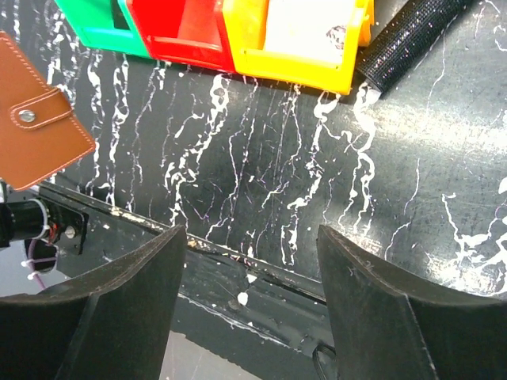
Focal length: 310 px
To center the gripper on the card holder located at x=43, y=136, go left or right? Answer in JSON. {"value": "left"}
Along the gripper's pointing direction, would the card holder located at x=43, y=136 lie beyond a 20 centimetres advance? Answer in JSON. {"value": false}
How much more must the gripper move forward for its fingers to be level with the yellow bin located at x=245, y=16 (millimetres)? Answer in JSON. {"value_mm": 235}
